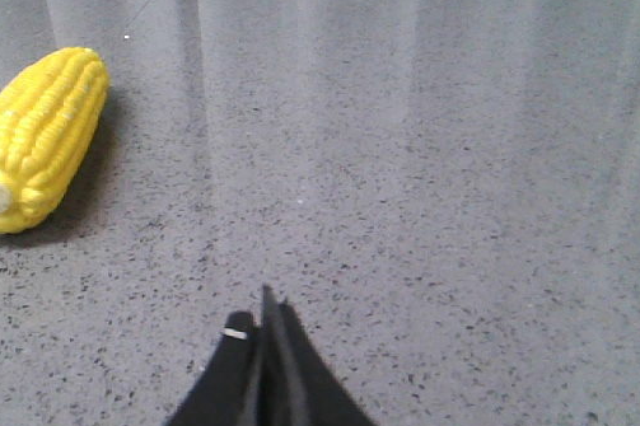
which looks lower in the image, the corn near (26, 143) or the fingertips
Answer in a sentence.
The fingertips are lower in the image.
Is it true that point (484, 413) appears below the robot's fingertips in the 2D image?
Yes.
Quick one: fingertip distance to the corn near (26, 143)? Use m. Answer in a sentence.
The separation between the fingertips and the corn near (26, 143) measures 0.18 m.
